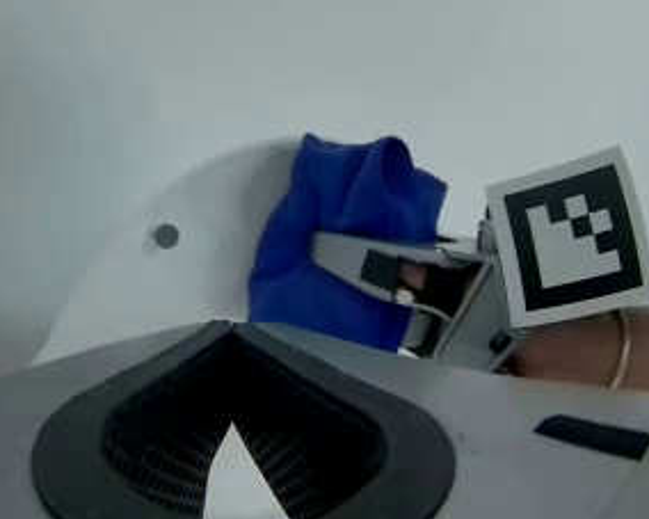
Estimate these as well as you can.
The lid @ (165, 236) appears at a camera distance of 0.201 meters.
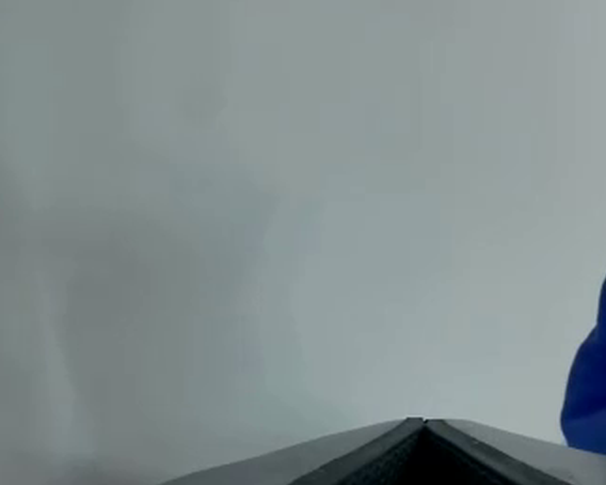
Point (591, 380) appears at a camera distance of 0.091 meters.
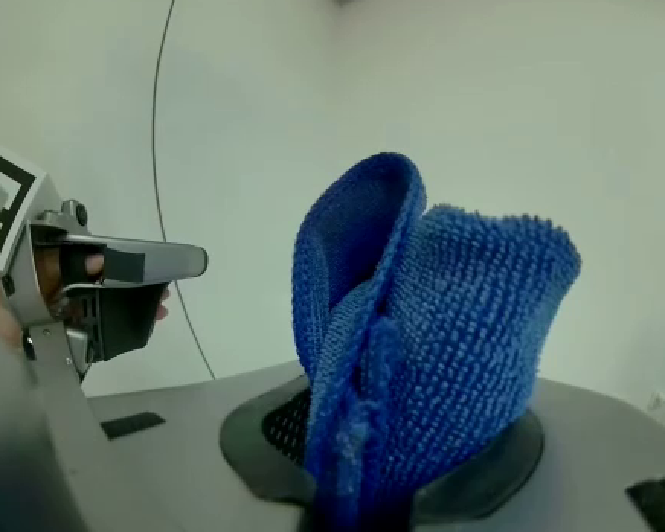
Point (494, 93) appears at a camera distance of 0.594 meters.
